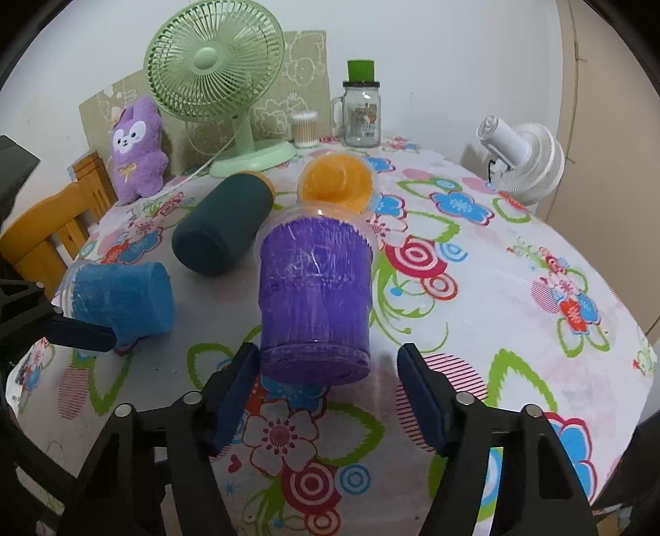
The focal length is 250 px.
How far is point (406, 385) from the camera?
103 millimetres

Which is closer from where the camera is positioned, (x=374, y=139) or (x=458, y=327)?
(x=458, y=327)

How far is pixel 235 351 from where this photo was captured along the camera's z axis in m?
0.155

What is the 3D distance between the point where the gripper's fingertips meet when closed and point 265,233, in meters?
0.072

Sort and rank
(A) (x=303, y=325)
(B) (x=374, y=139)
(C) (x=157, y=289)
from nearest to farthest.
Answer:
(A) (x=303, y=325)
(C) (x=157, y=289)
(B) (x=374, y=139)

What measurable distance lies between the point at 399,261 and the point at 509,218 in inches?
7.32

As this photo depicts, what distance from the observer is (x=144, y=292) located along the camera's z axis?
0.132 meters

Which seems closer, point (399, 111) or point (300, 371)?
point (300, 371)

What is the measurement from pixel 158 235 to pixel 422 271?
0.315m

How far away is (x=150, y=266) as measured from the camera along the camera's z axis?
14.6cm

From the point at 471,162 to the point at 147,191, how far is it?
937mm

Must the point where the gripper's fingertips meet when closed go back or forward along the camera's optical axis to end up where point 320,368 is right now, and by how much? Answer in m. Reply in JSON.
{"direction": "back", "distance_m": 0.026}

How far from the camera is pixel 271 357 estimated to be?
0.100 metres

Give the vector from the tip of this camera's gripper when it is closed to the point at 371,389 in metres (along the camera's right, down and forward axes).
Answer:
(0.023, 0.024, 0.003)

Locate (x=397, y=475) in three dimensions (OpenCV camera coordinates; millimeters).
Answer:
(35, 96, 96)

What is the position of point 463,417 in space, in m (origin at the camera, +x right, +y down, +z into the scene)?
(0.043, 0.043, 0.064)

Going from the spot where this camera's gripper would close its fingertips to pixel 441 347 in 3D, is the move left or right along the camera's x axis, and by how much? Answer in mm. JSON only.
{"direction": "right", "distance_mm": 71}

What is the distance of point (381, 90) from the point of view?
490 millimetres

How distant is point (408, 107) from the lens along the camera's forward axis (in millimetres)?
537

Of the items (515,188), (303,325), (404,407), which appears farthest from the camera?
(515,188)

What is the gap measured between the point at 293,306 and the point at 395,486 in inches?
4.05

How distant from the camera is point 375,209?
268 mm

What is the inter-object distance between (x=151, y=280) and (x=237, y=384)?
0.107 m

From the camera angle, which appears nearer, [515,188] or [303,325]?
[303,325]

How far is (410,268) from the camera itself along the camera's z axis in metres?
0.199

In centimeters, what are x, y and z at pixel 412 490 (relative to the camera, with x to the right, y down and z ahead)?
(4.2, 10.2, 8.8)
